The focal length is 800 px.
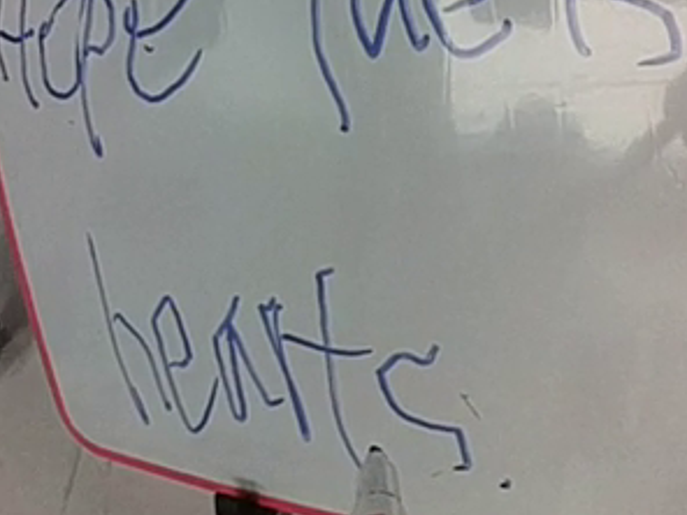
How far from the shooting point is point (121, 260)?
33.4cm

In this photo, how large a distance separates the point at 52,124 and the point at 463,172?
18.6cm

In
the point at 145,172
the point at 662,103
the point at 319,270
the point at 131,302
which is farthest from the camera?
the point at 131,302

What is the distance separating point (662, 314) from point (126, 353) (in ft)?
0.768

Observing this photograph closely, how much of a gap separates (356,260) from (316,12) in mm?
84

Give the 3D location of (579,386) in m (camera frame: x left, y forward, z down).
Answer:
(-0.075, 0.248, 0.042)

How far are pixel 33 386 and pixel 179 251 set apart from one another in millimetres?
249

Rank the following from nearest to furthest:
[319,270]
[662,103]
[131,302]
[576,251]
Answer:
[662,103] < [576,251] < [319,270] < [131,302]

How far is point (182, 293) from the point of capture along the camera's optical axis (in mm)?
322

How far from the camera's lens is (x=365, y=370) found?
28.8 cm

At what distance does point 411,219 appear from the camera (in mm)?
256

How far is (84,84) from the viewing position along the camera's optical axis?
30.8 centimetres

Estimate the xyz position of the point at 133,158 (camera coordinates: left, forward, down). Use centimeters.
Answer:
(8.3, 30.9, -3.8)

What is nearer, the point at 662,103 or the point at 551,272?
the point at 662,103

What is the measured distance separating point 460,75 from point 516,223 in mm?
48

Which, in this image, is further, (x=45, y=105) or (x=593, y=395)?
(x=45, y=105)

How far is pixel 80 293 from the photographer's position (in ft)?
1.172

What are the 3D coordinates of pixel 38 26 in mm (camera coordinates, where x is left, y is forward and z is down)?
(129, 311, -95)

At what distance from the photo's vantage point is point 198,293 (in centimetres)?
31.7

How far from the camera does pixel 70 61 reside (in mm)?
308

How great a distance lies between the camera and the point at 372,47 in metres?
0.241

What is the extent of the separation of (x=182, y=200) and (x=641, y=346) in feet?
0.575

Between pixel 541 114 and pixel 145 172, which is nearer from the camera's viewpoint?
pixel 541 114
